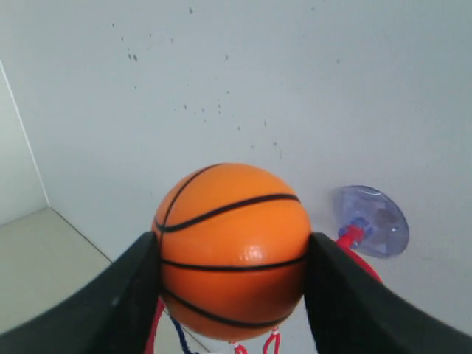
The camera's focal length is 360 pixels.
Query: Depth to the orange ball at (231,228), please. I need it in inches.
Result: 4 inches.
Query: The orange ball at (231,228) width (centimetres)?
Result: 4 centimetres.
